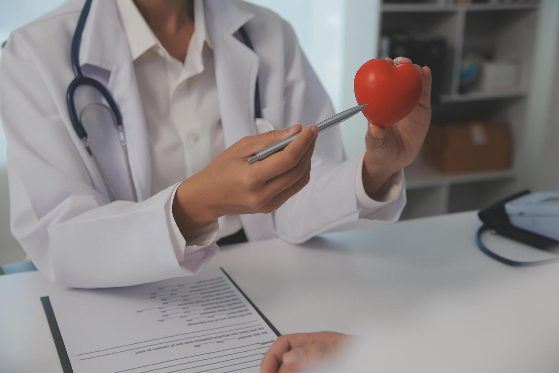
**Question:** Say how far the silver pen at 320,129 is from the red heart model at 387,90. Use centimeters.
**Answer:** 11.0

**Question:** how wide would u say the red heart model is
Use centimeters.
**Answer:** 7.5

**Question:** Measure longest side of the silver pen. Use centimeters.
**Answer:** 13.5

